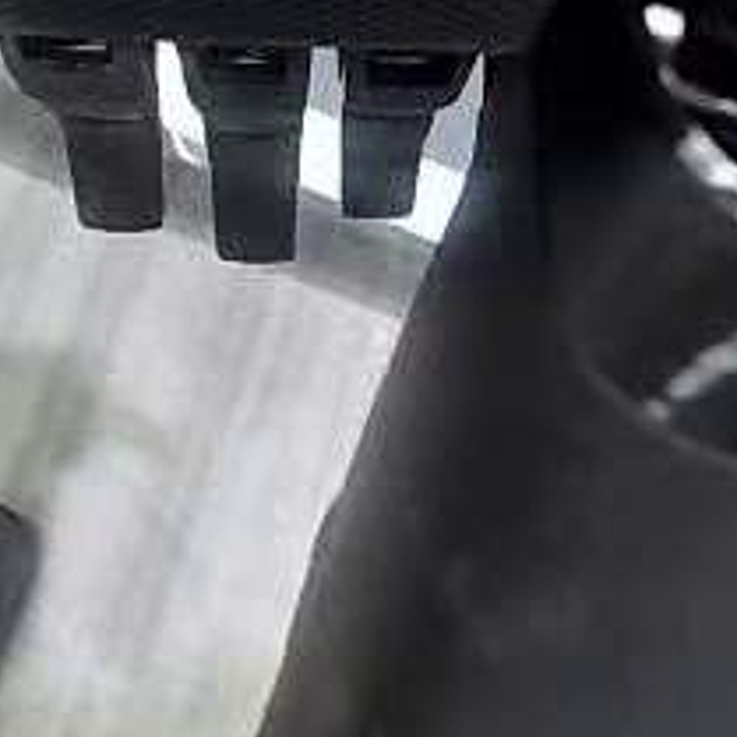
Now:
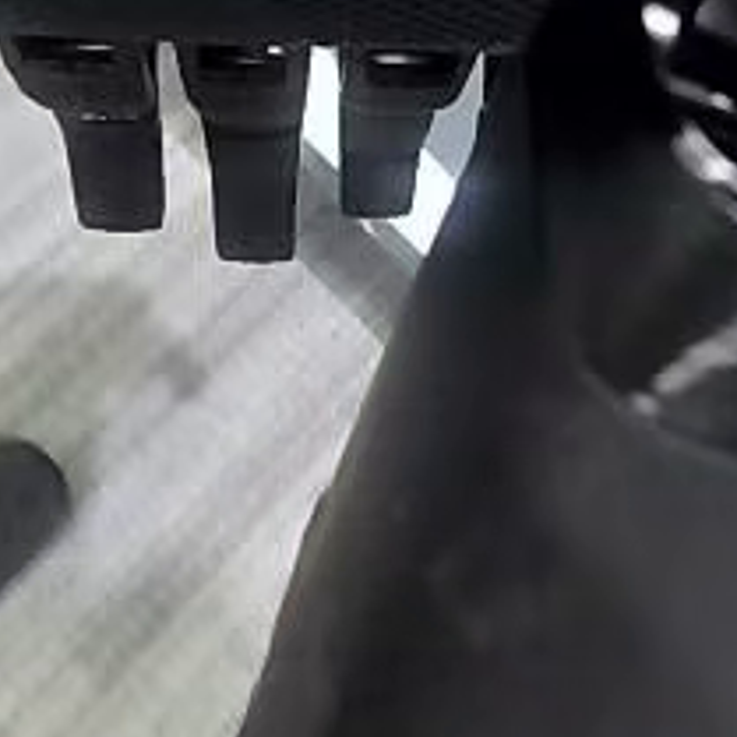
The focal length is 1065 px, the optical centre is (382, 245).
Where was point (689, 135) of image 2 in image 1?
on the gripper
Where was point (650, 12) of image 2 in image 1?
on the gripper
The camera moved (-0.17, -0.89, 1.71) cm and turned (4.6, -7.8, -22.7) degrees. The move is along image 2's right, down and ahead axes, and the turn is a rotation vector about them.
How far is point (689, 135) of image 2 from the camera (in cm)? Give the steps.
Same point in image 1: it moves with the camera, so can't triangulate
Depth by eye: about 5.6 cm
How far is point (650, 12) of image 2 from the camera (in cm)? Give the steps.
Same point in image 1: it moves with the camera, so can't triangulate
Depth by eye: about 6.0 cm
